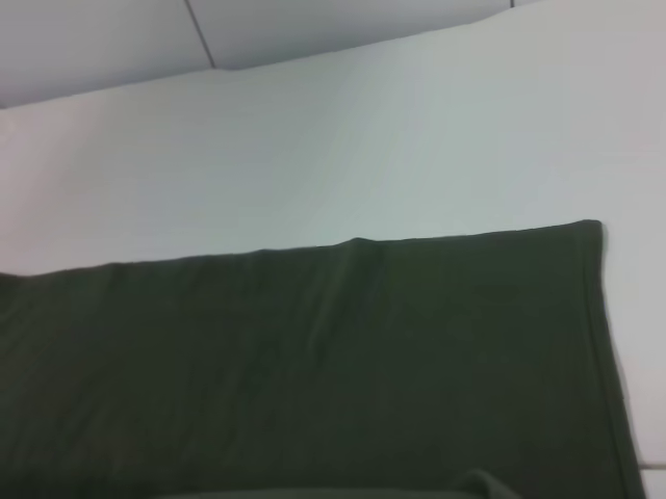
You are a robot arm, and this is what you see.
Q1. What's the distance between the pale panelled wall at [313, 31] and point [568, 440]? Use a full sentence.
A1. From the pale panelled wall at [313, 31] to point [568, 440] it is 621 mm.

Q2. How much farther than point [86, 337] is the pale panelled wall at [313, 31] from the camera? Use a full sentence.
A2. The additional distance from the camera to the pale panelled wall at [313, 31], beyond point [86, 337], is 310 mm.

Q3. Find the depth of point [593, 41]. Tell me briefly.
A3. The distance between the lens and point [593, 41] is 630 mm.

